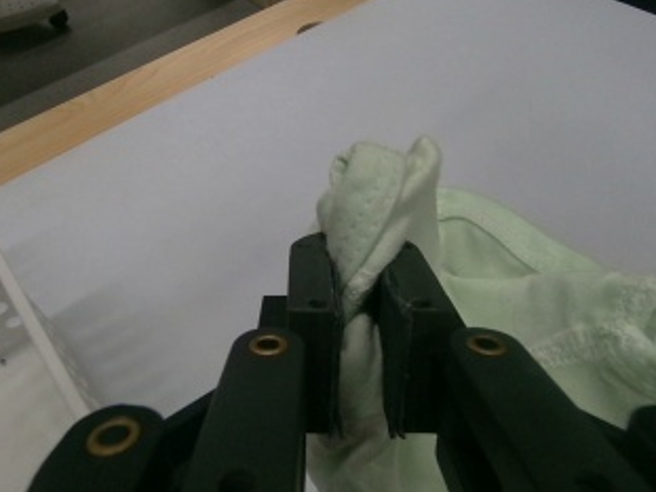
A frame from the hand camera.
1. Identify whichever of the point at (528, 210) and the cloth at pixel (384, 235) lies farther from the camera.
the point at (528, 210)
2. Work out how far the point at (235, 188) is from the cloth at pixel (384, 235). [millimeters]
Best guess: 261 millimeters.
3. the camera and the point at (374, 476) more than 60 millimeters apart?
yes
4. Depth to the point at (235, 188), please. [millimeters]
About 345 millimeters from the camera.
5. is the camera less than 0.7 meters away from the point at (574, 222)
yes
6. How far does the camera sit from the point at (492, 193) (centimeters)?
34.3 centimeters.
